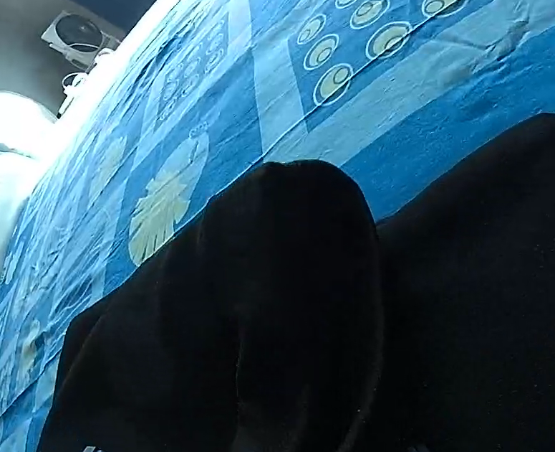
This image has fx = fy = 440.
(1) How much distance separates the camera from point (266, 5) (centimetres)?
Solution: Roughly 46.1cm
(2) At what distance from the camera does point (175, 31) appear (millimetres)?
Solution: Roughly 770mm
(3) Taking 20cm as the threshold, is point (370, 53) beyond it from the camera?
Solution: Yes
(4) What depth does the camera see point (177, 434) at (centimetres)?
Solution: Roughly 15.8cm
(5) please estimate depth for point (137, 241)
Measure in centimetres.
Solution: Roughly 39.6cm
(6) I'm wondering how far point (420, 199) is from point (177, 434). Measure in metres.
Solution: Roughly 0.127m
